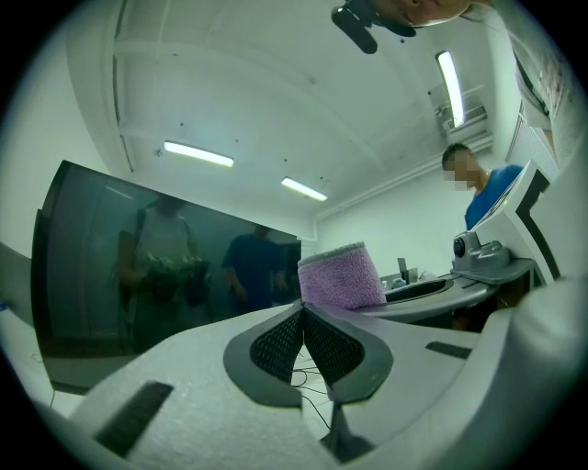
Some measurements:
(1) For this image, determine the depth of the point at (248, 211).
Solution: 343.2 cm
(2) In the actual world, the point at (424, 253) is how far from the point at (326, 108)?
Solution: 311.4 cm
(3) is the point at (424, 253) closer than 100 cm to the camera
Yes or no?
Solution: No
